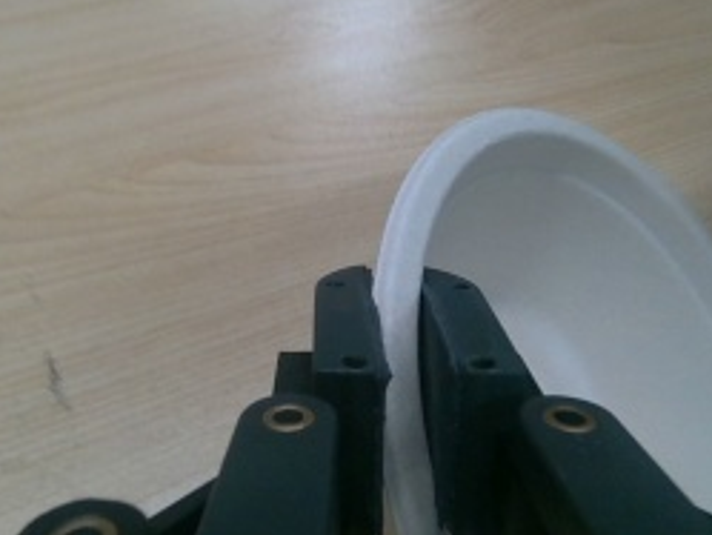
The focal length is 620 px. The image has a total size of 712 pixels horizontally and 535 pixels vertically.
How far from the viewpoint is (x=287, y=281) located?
0.649 ft

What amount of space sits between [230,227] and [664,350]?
0.465 ft

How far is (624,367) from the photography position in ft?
0.63

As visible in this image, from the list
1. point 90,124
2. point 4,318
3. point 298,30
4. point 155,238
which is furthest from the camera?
point 298,30

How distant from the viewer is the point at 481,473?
0.259 feet

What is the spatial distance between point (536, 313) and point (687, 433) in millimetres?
55

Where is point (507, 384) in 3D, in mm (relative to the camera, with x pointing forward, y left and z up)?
(77, -19, -14)

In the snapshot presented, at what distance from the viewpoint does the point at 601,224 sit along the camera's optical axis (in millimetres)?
193

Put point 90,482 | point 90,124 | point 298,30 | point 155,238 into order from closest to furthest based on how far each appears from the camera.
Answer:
point 90,482 < point 155,238 < point 90,124 < point 298,30

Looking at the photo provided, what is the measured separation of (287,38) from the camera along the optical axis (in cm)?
26.8

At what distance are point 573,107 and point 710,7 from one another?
12.9 cm

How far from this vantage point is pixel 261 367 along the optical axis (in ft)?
0.59

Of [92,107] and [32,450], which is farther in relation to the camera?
[92,107]

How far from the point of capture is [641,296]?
0.635 feet

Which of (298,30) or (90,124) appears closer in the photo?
(90,124)

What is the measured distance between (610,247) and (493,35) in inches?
5.44

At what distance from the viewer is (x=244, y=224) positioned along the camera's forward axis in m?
0.21

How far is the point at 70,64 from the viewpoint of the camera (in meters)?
0.24

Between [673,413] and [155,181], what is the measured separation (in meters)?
0.18

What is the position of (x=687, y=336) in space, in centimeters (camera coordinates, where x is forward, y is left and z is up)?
(19.1, -10.0, -2.1)

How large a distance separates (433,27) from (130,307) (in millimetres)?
189

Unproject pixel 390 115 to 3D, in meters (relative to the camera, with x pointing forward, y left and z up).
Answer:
(0.249, -0.013, 0.060)
